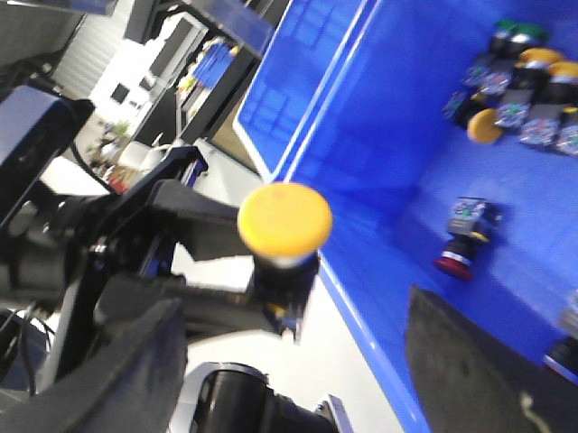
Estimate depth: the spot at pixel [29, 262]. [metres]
0.213m from the camera.
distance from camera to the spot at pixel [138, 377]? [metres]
Looks like 0.085m.
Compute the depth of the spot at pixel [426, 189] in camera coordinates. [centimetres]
Somewhere near 54.4cm.
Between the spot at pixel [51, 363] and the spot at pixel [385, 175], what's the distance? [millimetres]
Somewhere around 431mm.
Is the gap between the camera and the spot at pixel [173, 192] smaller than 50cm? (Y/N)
Y
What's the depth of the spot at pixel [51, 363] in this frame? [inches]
It's roughly 7.6in from the lens.
